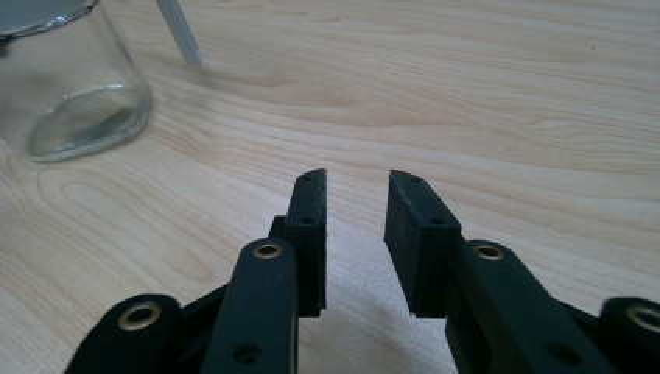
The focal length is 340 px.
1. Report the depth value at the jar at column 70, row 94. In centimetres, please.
~21.1 cm
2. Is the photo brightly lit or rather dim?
The photo is rather dim, with soft, muted light.
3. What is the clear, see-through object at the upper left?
A glass container, like a jar
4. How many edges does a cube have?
A cube has twelve edges.
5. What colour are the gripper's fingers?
The gripper's fingers are black.
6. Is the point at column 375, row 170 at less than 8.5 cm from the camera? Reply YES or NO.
NO
